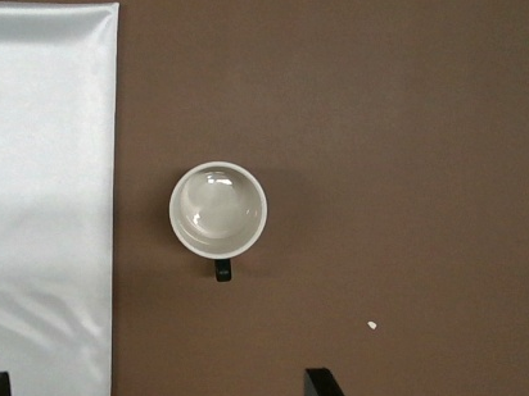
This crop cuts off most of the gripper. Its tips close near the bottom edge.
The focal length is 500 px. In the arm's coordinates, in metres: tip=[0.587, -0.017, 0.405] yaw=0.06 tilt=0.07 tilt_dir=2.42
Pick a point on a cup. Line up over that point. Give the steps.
Cup: pixel (218, 208)
Spot straight below the gripper: (197, 226)
Error right in the image ≈ 0.025 m
Error up in the image ≈ 0.021 m
Image right, in the arm's axes = (cos(yaw), sin(yaw)) = (cos(0.06), sin(0.06)) = (0.998, 0.060)
Image up, in the arm's axes = (-sin(yaw), cos(yaw)) = (-0.060, 0.998)
Move = error right · image right + error up · image up = 0.025 · (0.998, 0.060) + 0.021 · (-0.060, 0.998) = (0.024, 0.022) m
Target = tip + move = (0.587, -0.017) + (0.024, 0.022) = (0.611, 0.005) m
Distance to move = √(0.024² + 0.022²) = 0.033 m
Lined up before the move (within 0.02 m)? 0.033 ≥ 0.02, so no
